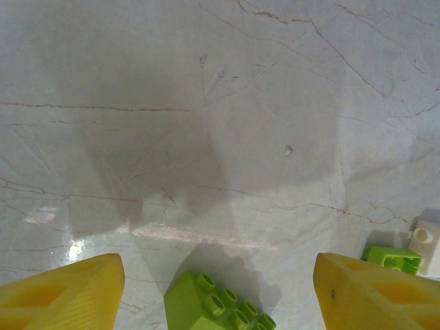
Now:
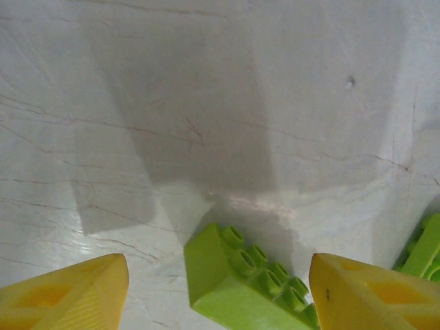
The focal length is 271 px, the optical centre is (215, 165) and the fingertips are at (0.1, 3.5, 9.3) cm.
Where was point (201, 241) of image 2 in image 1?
[178, 288]
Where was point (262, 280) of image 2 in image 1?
[231, 319]
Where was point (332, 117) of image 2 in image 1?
[278, 177]
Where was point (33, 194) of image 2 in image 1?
[30, 260]
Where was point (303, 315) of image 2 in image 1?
out of view
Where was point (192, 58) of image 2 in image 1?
[163, 142]
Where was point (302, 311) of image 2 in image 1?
out of view
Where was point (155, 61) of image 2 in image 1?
[134, 146]
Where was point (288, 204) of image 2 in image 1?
[250, 249]
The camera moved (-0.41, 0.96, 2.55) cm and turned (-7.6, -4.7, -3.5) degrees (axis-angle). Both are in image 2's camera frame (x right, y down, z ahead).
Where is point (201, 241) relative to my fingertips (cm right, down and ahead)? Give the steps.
Same point in image 1: (178, 288)
Lens distortion: small
Without the rotation = (178, 288) rotated by (7.6, 4.7, 3.5) degrees = (196, 244)
Shift in x = 196 − 201 = -5 px, too small to triangulate
Estimated depth ≈ 11.2 cm
Right of the camera = (x − centre x) × depth ÷ focal length = (201 − 215) × 11.2 ÷ 271 = -0.6 cm
Down from the camera = (y − centre y) × depth ÷ focal length = (241 − 165) × 11.2 ÷ 271 = 3.1 cm
Offset = (right, down, depth) − fingertips = (-0.6, 3.1, 11.2) − (0.1, 3.5, 9.3) = (-0.7, -0.4, 1.9) cm
Would the fingertips close on that exact spot? no
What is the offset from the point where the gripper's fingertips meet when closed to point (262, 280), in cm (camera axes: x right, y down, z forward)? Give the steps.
Same point in image 1: (231, 319)
Lens distortion: small
Without the rotation = (231, 319) rotated by (7.6, 4.7, 3.5) degrees = (244, 277)
Shift in x = 244 − 262 = -18 px
Pixels from centre = 244 − 215 = 29 px
Depth = (focal length × move right − pixels from centre × move ahead) ÷ shift = (271 × (-0.41) − 29 × 2.55) ÷ (-18) = (-111.11 − 73.95) ÷ (-18) = -185.06 ÷ (-18) = 10.3 cm
Right of the camera = (x − centre x) × depth ÷ focal length = (262 − 215) × 10.3 ÷ 271 = 1.8 cm
Down from the camera = (y − centre y) × depth ÷ focal length = (280 − 165) × 10.3 ÷ 271 = 4.4 cm
Offset = (right, down, depth) − fingertips = (1.8, 4.4, 10.3) − (0.1, 3.5, 9.3) = (1.7, 0.9, 1.0) cm
Would the fingertips close on that exact spot? maybe
